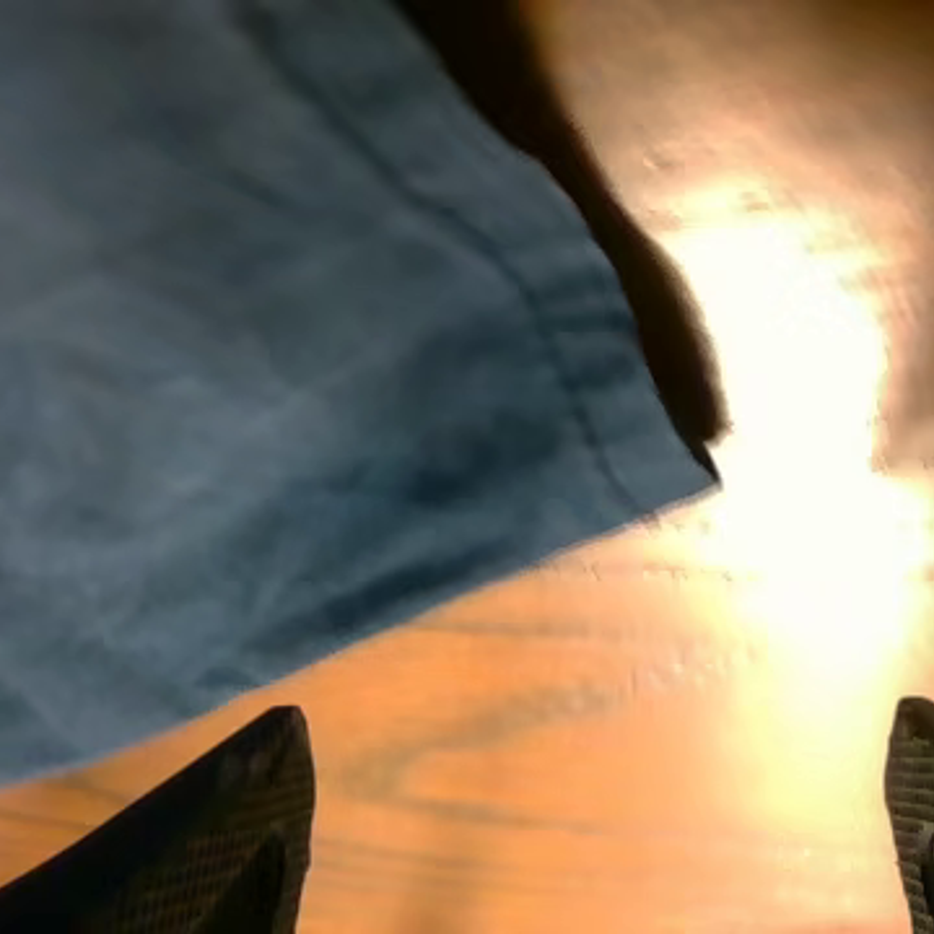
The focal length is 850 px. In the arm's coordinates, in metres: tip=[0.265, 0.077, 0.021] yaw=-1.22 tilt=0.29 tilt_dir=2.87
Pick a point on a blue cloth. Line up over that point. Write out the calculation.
Blue cloth: pixel (214, 390)
Going straight down, the gripper lands at: (637, 551)
Gap right in the picture ≈ -0.058 m
Gap up in the picture ≈ 0.024 m
Picture right, in the arm's axes = (cos(yaw), sin(yaw)) = (cos(-1.22), sin(-1.22)) = (0.344, -0.939)
Picture up, in the arm's axes = (-sin(yaw), cos(yaw)) = (0.939, 0.344)
Move = gap right × picture right + gap up × picture up = -0.058 × (0.344, -0.939) + 0.024 × (0.939, 0.344) = (0.003, 0.063) m
Goal = tip + move = (0.265, 0.077) + (0.003, 0.063) = (0.268, 0.140) m
Length of the move = √(0.003² + 0.063²) = 0.063 m
Lined up already (within 0.02 m)? 0.063 ≥ 0.02, so no
